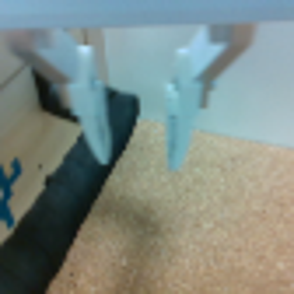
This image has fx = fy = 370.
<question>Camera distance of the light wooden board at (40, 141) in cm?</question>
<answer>About 30.2 cm.</answer>
